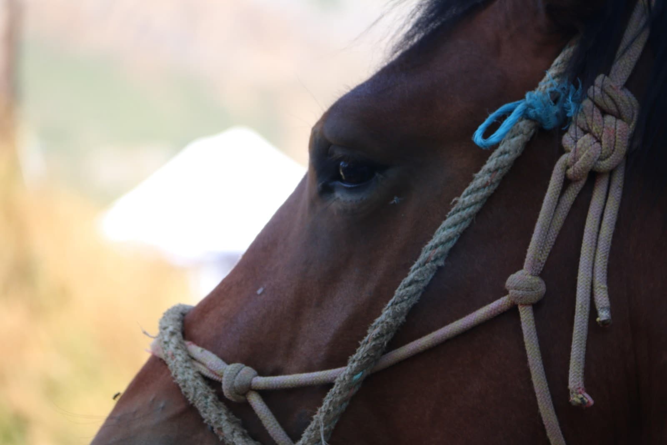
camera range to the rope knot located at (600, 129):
764 mm
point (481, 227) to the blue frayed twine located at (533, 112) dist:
99 mm
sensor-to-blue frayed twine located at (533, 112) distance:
774 mm
